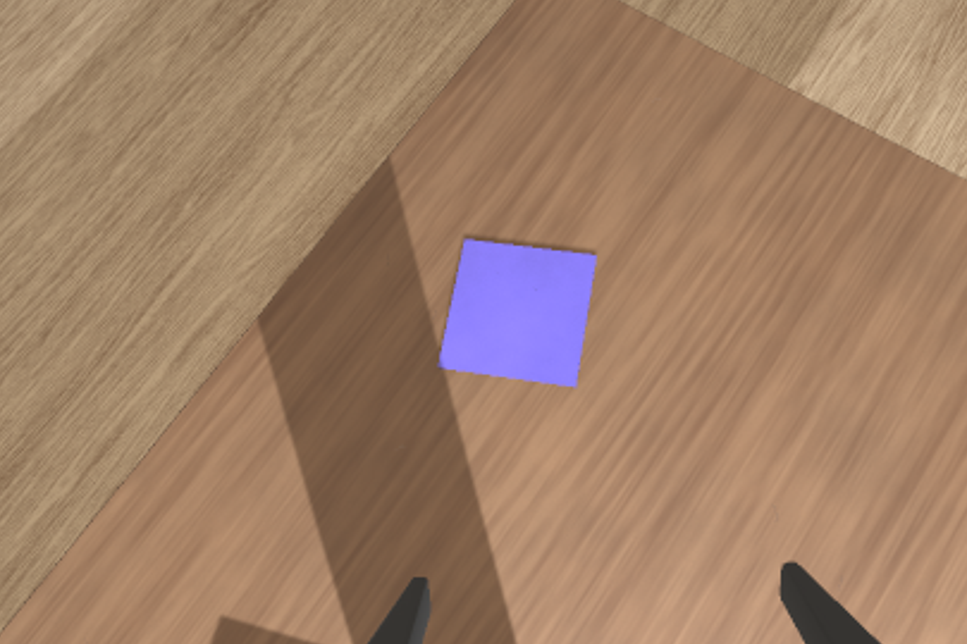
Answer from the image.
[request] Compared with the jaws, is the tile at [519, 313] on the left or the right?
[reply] Left, no doubt.
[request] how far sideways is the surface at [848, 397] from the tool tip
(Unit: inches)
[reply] 5.8 inches right.
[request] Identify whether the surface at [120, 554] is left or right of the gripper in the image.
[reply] left
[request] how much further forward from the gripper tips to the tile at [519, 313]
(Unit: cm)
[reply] About 24.0 centimetres along the axis.
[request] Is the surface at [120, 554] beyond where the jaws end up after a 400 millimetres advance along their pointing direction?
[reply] No.
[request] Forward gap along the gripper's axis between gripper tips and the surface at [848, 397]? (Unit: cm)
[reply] 20.3 centimetres or so.
